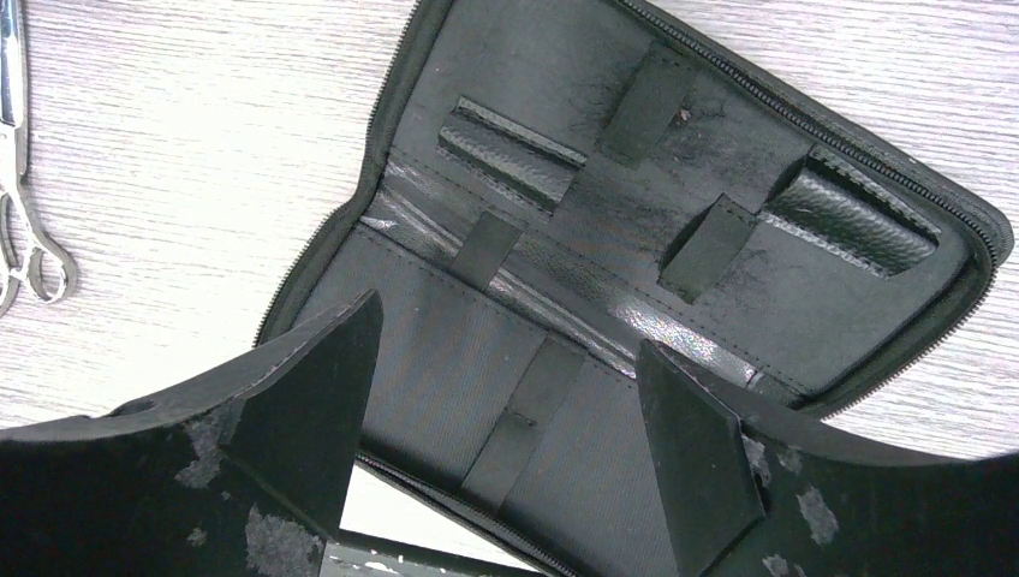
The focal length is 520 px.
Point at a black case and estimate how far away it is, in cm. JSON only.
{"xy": [617, 197], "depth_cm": 20.0}
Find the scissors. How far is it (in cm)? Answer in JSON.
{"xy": [23, 271], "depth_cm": 24.8}
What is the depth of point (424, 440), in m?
0.217
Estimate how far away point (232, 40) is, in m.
0.217
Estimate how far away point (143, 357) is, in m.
0.258
